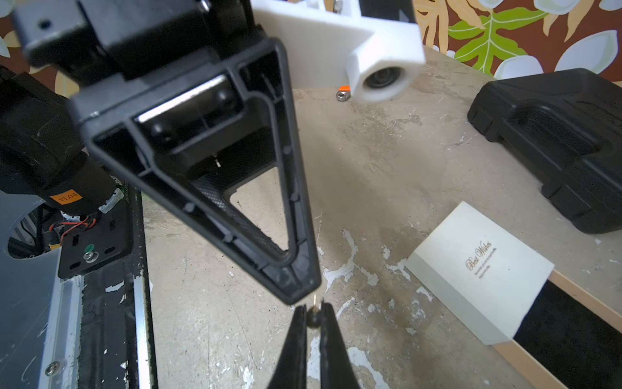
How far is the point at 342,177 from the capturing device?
32.2 cm

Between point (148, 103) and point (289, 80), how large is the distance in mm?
42

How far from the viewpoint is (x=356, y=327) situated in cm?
21.3

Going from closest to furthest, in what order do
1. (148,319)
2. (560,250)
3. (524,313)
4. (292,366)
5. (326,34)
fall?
(292,366) → (326,34) → (524,313) → (148,319) → (560,250)

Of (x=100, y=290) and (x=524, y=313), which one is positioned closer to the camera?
(x=524, y=313)

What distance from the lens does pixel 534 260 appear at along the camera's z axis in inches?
8.15

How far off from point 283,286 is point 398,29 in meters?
0.112

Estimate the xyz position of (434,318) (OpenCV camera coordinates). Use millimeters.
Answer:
(123, 114, 214)

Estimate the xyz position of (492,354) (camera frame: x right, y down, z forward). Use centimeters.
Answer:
(16.5, 13.5, 19.7)

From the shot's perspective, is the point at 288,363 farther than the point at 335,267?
No

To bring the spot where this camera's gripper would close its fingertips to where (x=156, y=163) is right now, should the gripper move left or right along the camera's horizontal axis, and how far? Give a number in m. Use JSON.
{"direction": "left", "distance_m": 0.047}

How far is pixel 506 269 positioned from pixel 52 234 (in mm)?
514

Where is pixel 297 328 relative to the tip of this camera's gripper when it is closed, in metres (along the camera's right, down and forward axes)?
(-0.005, -0.006, -0.017)

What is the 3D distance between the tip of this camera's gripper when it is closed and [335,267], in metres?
0.156

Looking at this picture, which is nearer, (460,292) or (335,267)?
(460,292)

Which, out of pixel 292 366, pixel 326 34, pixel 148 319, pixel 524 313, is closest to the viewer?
pixel 292 366

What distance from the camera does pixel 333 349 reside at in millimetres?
69

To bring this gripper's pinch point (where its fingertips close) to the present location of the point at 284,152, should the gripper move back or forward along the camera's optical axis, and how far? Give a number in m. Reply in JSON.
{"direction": "back", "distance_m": 0.020}

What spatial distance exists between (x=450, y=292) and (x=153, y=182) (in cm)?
24.2

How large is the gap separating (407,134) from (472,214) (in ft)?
0.581

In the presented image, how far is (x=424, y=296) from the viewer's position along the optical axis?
0.226 meters

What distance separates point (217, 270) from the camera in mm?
251

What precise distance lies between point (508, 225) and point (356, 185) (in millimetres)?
189

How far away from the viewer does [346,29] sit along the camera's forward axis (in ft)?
0.303

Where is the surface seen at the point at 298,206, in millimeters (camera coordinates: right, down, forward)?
(-4, 4, 76)

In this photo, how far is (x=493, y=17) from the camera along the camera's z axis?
0.467 m

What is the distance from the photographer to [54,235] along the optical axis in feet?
0.906
